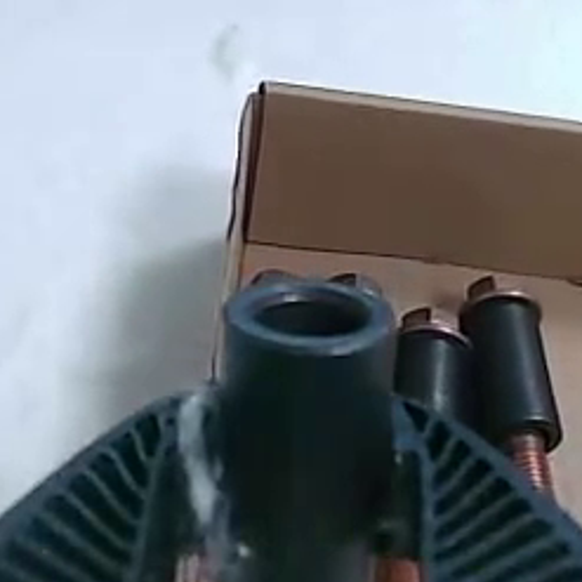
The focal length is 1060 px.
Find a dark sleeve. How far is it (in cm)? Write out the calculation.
Position in the image: (305, 364)
Opposite edges: (183, 464), (397, 447)
Apparent size = sqrt((397 - 183)^2 + (464 - 447)^2) = 215 px
Actual size: about 2.4 cm
Distance from the camera = focal length * actual size / apparent size = 1060 * 2.4 / 215 = 11.8 cm
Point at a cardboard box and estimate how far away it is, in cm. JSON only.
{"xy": [552, 184], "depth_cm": 27.6}
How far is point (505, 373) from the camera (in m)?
0.249
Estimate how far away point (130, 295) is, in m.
0.273
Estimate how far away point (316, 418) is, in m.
0.114
